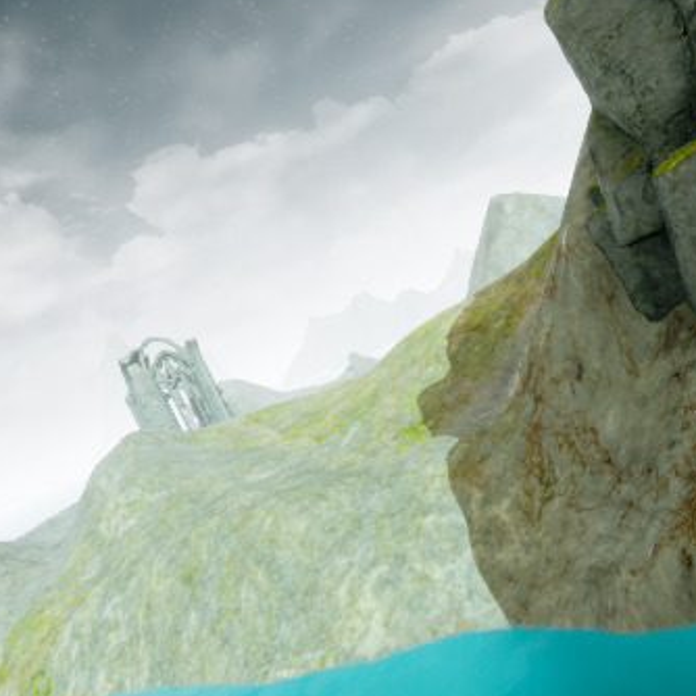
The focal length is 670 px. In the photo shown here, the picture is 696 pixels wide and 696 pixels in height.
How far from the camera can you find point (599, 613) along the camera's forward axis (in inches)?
536

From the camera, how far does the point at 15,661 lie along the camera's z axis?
26542mm

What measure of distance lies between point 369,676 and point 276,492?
913 centimetres

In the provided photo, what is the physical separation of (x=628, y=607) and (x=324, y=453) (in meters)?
17.2

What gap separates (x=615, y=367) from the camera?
17.3 m

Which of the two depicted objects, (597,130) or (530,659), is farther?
(597,130)

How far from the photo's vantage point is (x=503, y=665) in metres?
14.9

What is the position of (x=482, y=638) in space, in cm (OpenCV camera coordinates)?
(326, 709, 1547)

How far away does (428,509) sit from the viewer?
19.1 meters

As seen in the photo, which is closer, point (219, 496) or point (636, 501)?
point (636, 501)

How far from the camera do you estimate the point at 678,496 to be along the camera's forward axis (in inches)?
528

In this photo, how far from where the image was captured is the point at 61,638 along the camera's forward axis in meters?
25.3

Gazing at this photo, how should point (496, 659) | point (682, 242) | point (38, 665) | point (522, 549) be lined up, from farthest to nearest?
1. point (38, 665)
2. point (522, 549)
3. point (496, 659)
4. point (682, 242)

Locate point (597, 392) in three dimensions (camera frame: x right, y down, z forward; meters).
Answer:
(6.58, 1.26, 17.43)

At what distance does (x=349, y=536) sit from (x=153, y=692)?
8771 mm

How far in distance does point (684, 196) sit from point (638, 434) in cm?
552

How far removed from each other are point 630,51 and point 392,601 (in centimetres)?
1426

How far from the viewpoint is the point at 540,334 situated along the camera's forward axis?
19.3 metres

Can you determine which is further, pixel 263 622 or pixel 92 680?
pixel 92 680

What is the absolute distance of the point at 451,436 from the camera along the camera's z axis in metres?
22.1

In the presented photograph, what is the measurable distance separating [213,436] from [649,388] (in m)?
26.4

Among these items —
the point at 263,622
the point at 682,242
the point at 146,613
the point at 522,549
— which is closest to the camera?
the point at 682,242

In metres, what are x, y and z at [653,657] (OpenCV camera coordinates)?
(6.06, 6.18, 12.59)
